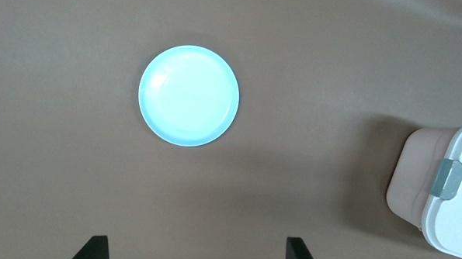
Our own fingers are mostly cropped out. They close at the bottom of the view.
Input: In end-effector terms, how much left/right and up/down until the tool tip points at the light blue plate at pixel <188, 86>? Reply in plain English.
Output: In the plane normal to the approach direction, the tool must move to align with the light blue plate at pixel <188, 86> by 4.2 centimeters left and 12.8 centimeters up.
Input: Quick one: depth of the light blue plate at pixel <188, 86>? Reply in plain English.
Output: The depth of the light blue plate at pixel <188, 86> is 56.5 centimeters.
